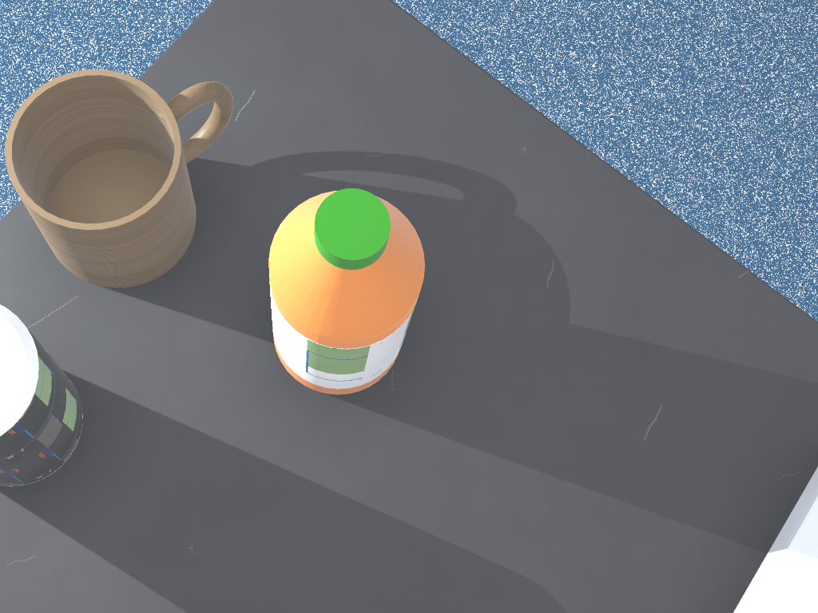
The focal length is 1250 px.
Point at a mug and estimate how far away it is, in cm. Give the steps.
Pixel: (111, 172)
Endpoints: (7, 135), (192, 194)
Apparent span = √((192 - 7)² + (194 - 135)²) = 194 px
Actual span ≈ 9.4 cm
Distance = focal length · actual span / apparent span = 1250 · 9.4 / 194 = 60.6 cm
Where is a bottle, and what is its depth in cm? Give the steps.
Pixel: (343, 289)
Endpoints: (271, 296), (421, 286)
Apparent span = √((421 - 271)² + (296 - 286)²) = 150 px
Actual span ≈ 6.4 cm
Distance = focal length · actual span / apparent span = 1250 · 6.4 / 150 = 53.3 cm
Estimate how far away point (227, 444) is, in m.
0.638
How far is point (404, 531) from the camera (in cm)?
63.4
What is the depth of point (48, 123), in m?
0.607
